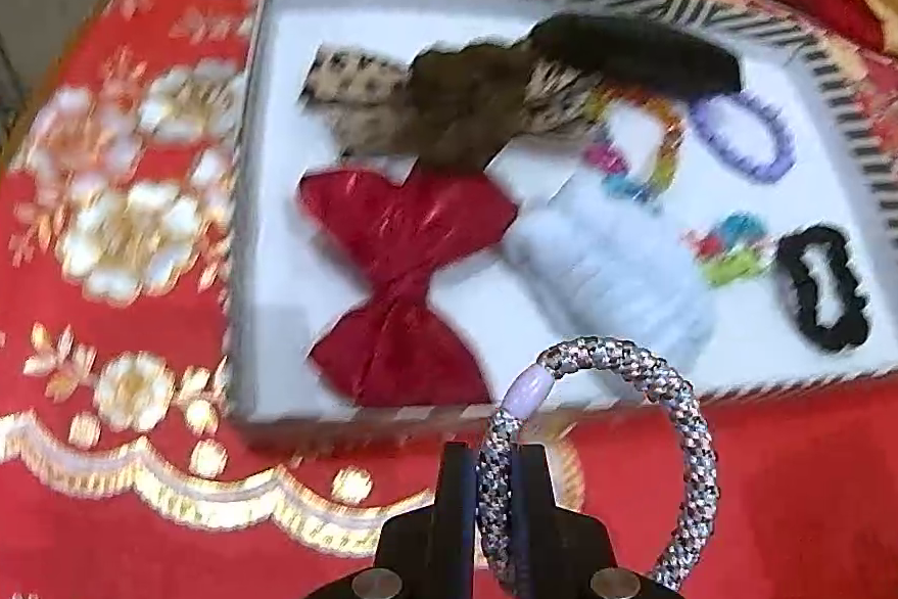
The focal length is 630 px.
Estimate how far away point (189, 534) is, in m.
0.189
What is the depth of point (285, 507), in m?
0.201
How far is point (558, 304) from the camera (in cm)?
23.6
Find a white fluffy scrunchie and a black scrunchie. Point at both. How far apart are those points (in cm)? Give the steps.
White fluffy scrunchie: pixel (606, 268), depth ≈ 22.1 cm
Black scrunchie: pixel (850, 332), depth ≈ 27.2 cm
Difference across the image ≈ 13.8 cm
Depth difference = 27.2 − 22.1 = 5.1 cm
Total distance = √(difference across the image² + depth difference²) = √(13.8² + 5.1²) = 14.7 cm
